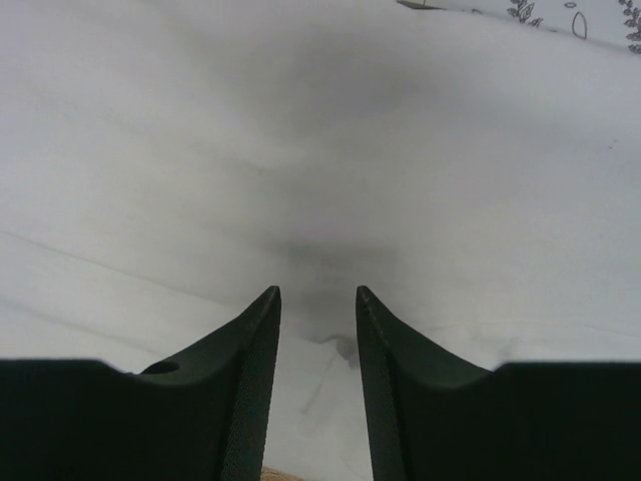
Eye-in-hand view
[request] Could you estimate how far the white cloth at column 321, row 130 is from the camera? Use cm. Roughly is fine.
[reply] The white cloth at column 321, row 130 sits about 15 centimetres away.
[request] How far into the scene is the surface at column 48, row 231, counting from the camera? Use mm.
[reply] I'd estimate 191 millimetres.
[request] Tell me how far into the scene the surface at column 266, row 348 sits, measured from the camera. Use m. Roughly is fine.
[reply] About 0.11 metres.
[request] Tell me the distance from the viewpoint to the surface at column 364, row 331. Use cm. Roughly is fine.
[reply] Its depth is about 12 centimetres.
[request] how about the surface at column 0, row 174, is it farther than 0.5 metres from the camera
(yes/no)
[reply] no
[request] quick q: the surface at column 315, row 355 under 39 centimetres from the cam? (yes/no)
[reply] yes
